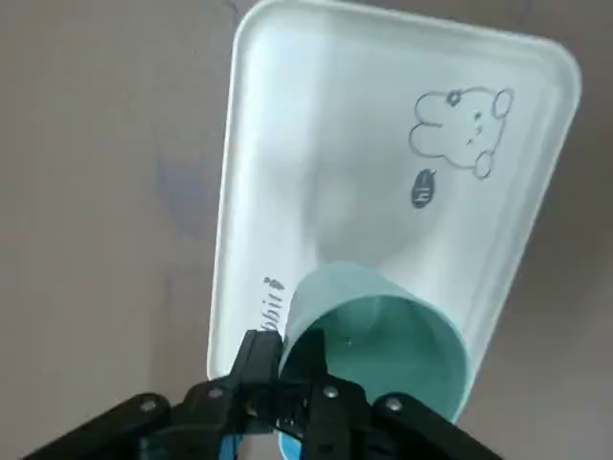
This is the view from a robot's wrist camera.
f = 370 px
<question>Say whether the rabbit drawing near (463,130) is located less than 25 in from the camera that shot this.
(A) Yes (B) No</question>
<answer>A</answer>
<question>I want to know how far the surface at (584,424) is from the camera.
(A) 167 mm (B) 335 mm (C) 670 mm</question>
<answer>B</answer>
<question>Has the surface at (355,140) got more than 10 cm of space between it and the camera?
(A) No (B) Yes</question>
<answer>B</answer>
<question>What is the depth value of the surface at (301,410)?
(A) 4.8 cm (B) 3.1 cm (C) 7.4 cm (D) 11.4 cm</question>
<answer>D</answer>
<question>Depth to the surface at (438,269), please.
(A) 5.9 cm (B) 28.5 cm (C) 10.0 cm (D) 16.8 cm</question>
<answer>B</answer>
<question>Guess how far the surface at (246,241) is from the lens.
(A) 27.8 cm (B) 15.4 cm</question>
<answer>A</answer>
